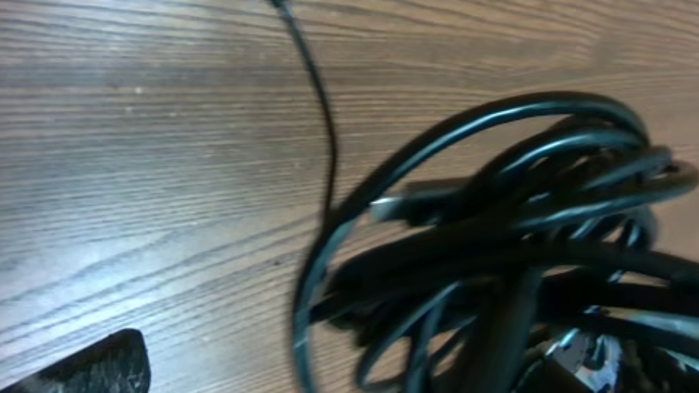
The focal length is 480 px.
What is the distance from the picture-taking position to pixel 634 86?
450 mm

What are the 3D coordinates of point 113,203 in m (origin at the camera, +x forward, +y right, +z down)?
(0.258, -0.121, 0.004)

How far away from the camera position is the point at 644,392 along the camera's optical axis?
82 mm

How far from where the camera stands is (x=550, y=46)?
0.37m

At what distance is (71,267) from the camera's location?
26.1 centimetres

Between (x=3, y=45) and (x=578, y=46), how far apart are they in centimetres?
38.5

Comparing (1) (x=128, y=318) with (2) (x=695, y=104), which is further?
(2) (x=695, y=104)

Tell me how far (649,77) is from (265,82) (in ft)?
1.30

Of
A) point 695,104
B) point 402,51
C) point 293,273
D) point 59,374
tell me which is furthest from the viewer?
point 695,104

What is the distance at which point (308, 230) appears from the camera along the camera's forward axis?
32.5cm

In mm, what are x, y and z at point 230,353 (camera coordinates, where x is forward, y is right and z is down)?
(332, -79, 106)

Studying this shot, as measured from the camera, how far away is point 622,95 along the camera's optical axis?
1.462 ft

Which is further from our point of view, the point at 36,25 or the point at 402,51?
the point at 402,51

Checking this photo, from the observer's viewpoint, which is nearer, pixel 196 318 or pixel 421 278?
pixel 421 278

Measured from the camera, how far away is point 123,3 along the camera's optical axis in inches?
8.88

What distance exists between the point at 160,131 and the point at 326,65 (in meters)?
0.10

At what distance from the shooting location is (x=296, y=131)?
29.2cm

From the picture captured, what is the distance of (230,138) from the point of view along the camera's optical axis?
0.901ft

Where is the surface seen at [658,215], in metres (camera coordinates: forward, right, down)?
(0.580, 0.393, 0.025)

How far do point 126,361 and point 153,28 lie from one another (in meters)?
0.19

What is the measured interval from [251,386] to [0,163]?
214mm

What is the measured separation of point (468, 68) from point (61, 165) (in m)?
0.26

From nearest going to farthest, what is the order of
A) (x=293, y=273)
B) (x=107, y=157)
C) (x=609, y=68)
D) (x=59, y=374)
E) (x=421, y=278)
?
(x=59, y=374), (x=421, y=278), (x=107, y=157), (x=293, y=273), (x=609, y=68)
